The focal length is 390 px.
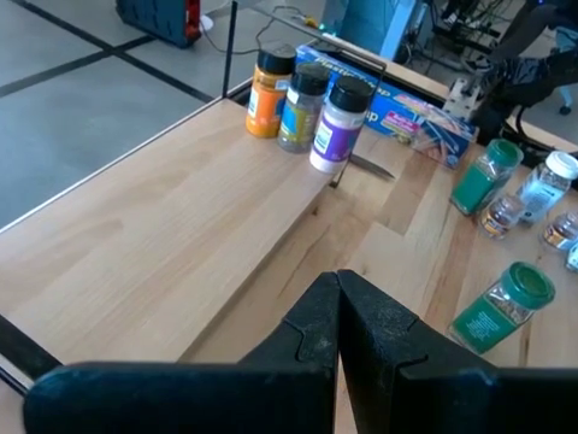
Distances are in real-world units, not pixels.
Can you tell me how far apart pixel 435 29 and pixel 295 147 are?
2885 millimetres

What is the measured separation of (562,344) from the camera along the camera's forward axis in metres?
0.436

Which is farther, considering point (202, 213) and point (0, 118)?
point (0, 118)

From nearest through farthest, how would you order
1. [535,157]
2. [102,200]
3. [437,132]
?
[102,200], [437,132], [535,157]

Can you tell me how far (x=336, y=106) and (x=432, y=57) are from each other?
9.069 feet

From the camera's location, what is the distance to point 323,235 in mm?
475

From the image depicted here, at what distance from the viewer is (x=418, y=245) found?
497mm

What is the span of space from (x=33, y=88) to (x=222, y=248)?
1.913 metres

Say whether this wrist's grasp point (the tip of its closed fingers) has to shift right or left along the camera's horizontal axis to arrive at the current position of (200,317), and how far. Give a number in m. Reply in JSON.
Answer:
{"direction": "left", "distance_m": 0.086}

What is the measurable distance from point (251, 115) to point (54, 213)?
0.249 meters

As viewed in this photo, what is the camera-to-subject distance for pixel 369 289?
90mm

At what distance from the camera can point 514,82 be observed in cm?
61.7

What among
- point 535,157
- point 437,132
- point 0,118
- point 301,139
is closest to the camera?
point 301,139

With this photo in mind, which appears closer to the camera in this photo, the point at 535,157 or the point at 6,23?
the point at 535,157

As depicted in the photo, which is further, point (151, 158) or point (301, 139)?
point (301, 139)

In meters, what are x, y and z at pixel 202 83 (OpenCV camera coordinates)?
(-0.460, -0.711, 2.098)

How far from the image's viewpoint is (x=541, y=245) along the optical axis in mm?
547

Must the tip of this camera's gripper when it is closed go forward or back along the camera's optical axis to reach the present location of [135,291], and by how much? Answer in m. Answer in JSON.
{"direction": "forward", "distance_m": 0.220}

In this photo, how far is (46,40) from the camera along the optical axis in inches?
82.52

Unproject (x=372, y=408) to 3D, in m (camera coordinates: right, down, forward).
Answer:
(0.016, 0.036, 0.072)

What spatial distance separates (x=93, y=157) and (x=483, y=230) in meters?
1.515

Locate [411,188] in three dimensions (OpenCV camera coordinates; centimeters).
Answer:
(18.1, -4.2, 57.3)

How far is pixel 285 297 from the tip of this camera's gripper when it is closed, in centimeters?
30.3

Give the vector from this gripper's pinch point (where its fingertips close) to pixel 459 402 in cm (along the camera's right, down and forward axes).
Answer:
(0.6, -0.1, -6.9)

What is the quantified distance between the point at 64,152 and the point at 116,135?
219 mm

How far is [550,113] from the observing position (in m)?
2.615

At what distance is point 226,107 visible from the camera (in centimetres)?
54.3
